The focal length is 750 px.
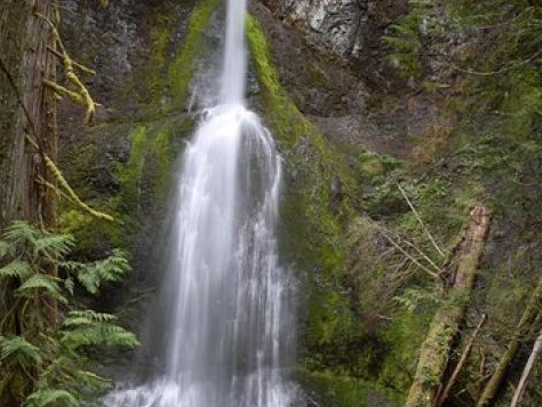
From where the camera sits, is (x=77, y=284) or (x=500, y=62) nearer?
(x=500, y=62)

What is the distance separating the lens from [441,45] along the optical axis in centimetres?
1731

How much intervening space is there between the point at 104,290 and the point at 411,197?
19.6ft

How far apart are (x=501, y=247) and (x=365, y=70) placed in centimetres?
1040

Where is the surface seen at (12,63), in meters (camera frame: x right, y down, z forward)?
(-1.48, -0.80, 4.28)

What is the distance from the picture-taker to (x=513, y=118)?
11.5ft

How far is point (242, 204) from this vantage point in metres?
13.9

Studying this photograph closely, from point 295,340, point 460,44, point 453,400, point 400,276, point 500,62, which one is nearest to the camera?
point 500,62

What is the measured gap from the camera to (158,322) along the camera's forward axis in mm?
12768

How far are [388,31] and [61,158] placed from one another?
26.1ft

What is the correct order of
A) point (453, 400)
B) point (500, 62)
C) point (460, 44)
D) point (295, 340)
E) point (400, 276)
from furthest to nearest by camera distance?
1. point (460, 44)
2. point (295, 340)
3. point (400, 276)
4. point (453, 400)
5. point (500, 62)

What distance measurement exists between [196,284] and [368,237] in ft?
12.8

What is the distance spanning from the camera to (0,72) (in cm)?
428

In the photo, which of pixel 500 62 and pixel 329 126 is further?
pixel 329 126

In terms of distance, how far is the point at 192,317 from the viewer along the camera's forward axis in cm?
1285

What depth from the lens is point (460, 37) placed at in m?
14.0

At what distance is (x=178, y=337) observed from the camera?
1261 cm

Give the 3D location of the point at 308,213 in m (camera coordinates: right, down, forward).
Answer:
(0.68, 0.18, 13.70)

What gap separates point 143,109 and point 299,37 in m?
4.27

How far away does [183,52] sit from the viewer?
17.4 meters

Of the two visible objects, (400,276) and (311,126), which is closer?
(400,276)

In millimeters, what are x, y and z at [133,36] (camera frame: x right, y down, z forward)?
(-3279, -3988, 17848)

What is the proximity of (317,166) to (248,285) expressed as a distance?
2827 millimetres
